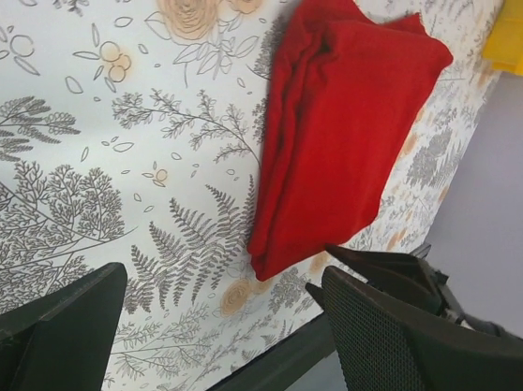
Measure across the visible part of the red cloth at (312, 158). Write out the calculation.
Actual size ≈ 21.2 cm
Endpoints: (256, 274), (378, 25)
Size in pixels = sqrt((378 - 256)^2 + (274 - 25)^2) = 277 px
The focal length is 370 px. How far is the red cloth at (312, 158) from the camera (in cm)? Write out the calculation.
Distance from the camera = focal length * actual size / size in pixels = 370 * 21.2 / 277 = 28.3 cm
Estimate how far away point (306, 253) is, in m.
0.344
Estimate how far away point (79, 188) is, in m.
0.182
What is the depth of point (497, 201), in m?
0.734
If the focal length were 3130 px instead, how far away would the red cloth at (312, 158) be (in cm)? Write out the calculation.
Distance from the camera = focal length * actual size / size in pixels = 3130 * 21.2 / 277 = 239.6 cm
